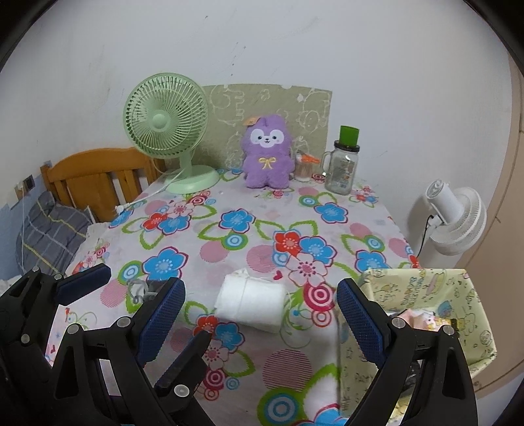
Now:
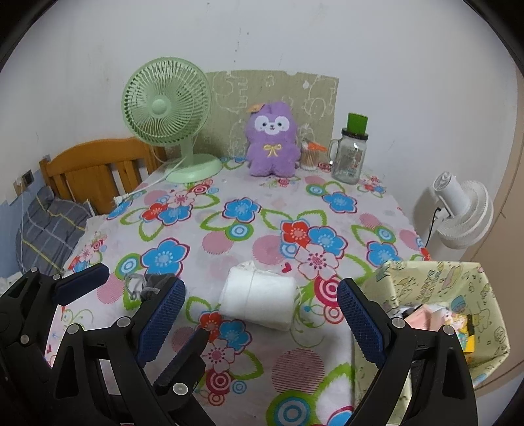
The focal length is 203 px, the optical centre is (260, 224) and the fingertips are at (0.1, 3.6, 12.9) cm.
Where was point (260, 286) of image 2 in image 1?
[252, 292]
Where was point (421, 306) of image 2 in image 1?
[405, 311]
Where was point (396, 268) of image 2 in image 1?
[376, 276]
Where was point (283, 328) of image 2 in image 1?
[273, 331]
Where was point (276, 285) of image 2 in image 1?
[268, 291]
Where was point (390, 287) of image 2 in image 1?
[370, 293]
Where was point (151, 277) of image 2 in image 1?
[152, 283]
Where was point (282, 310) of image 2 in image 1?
[272, 314]
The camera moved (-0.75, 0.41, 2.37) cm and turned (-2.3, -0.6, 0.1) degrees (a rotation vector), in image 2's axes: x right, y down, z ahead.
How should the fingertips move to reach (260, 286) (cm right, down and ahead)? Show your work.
Same point in image 1: (252, 292)
Lens distortion: small
Corrected for the turn = (252, 292) rotated by (2.3, 0.6, -0.1) degrees = (254, 283)
Parallax in x = 254 - 260 = -6 px, too small to triangulate
Depth: about 23.4 cm
Right of the camera: about 0.0 cm
Down from the camera: about 7.4 cm
From the fingertips = (right, down, depth) - fingertips = (0.0, 7.4, 23.4) - (0.1, 3.6, 12.9) = (-0.1, 3.8, 10.5) cm
Between the fingers? no
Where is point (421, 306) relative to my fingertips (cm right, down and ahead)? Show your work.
Same point in image 1: (405, 311)
Lens distortion: too large to triangulate
Depth: about 18.1 cm
Right of the camera: about 20.5 cm
Down from the camera: about 10.4 cm
From the fingertips = (right, down, depth) - fingertips = (20.5, 10.4, 18.1) - (0.1, 3.6, 12.9) = (20.4, 6.8, 5.2) cm
Between the fingers? no
